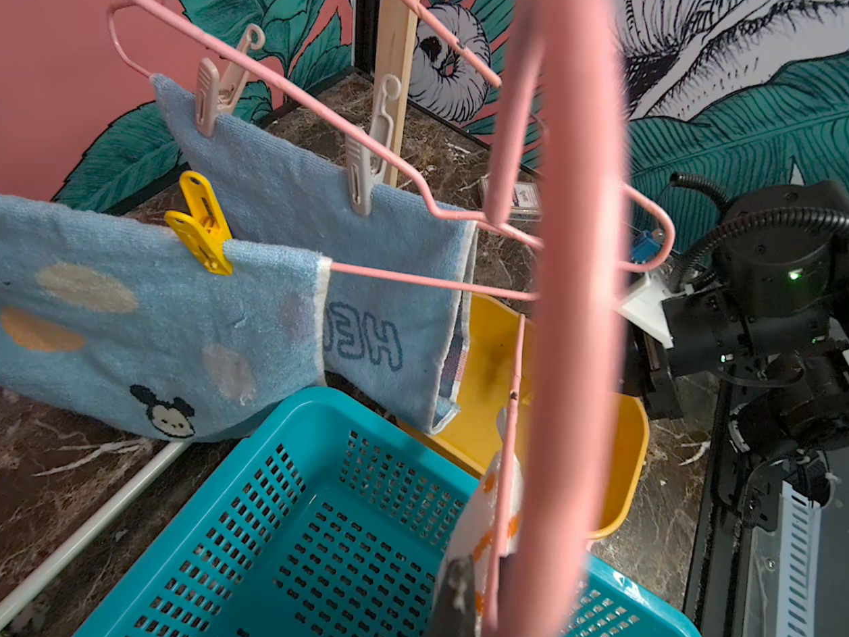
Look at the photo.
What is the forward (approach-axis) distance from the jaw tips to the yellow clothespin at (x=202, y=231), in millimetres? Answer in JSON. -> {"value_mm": 144}
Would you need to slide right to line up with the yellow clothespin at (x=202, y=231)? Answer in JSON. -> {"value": false}
